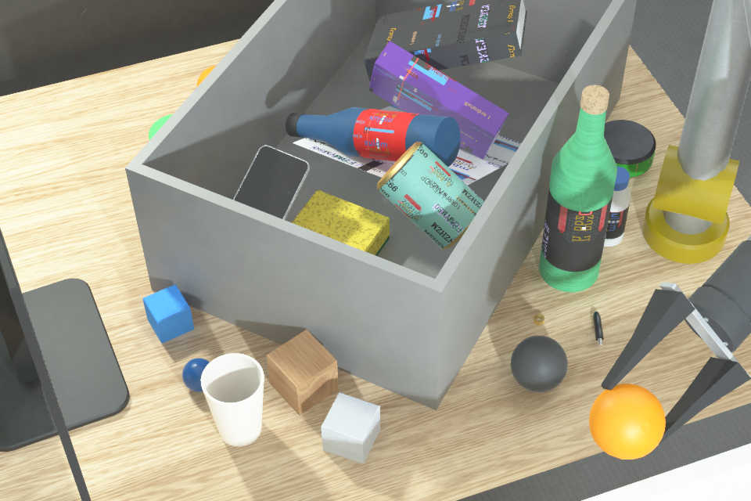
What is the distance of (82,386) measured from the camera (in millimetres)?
1585

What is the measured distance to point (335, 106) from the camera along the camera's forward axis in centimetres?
190.5

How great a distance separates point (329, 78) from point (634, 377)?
0.65 meters

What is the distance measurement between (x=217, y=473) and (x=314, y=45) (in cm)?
63.8

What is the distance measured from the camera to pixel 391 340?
1.51 metres

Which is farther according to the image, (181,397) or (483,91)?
(483,91)

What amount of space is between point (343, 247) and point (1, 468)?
47.1 centimetres

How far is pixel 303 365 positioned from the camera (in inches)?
60.66

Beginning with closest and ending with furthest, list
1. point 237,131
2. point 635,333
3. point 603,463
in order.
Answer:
point 635,333
point 237,131
point 603,463

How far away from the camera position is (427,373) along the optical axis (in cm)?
152.3

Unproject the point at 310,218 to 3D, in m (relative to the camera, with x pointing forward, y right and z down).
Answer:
(1.712, -0.083, -0.042)

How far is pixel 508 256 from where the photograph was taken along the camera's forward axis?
1.63 m

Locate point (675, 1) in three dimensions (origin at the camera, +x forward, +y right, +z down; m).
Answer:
(3.350, 0.751, -0.624)

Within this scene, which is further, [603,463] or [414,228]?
[603,463]

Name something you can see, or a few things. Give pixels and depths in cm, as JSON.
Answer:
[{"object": "ball", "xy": [194, 373], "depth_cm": 156.2}, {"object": "box", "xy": [436, 97], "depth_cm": 166.4}]

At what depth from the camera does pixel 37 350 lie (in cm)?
113.6

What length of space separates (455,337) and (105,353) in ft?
1.40

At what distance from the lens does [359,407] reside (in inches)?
59.52
